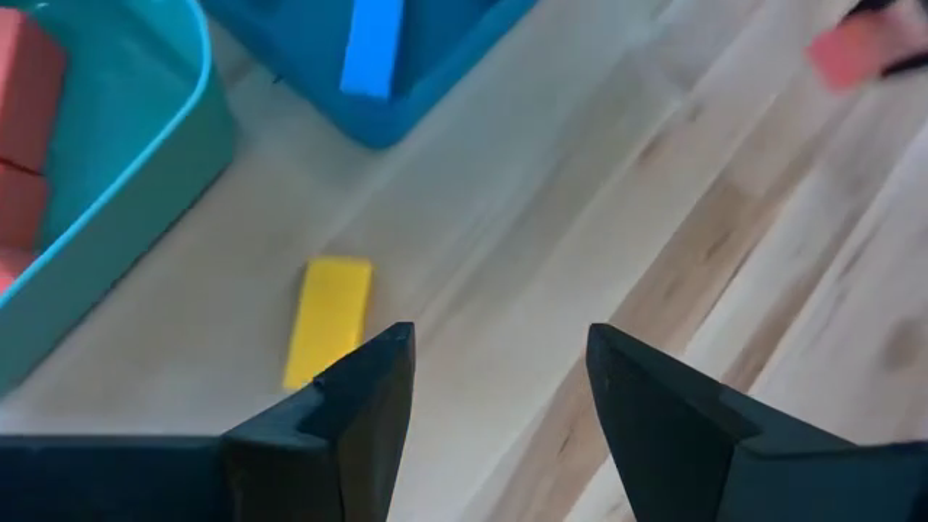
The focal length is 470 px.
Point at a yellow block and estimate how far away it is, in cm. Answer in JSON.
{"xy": [331, 319], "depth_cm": 21.2}
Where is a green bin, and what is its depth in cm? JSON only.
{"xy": [132, 190], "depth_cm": 15.3}
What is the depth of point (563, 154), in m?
0.25
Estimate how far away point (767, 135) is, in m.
0.27
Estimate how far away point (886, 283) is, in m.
0.28
